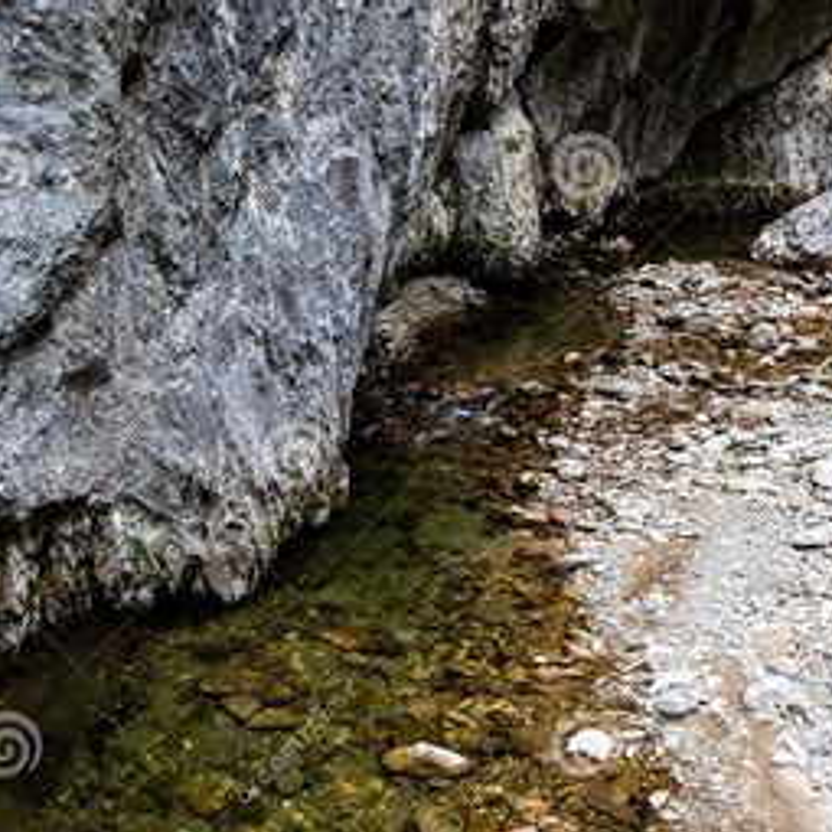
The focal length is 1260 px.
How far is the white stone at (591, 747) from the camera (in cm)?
753.3
